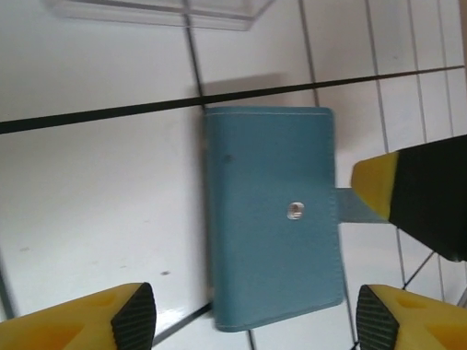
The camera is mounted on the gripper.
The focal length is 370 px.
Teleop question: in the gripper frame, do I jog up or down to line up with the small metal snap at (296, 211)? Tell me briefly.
It's down in the gripper's frame.
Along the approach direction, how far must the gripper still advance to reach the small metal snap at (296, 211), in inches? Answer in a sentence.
The axial distance from the jaws to the small metal snap at (296, 211) is 3.4 in.
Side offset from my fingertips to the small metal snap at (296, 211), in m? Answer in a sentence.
Relative to the jaws, the side-to-side position of the small metal snap at (296, 211) is 0.021 m to the right.
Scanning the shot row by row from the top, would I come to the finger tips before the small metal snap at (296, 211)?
No.
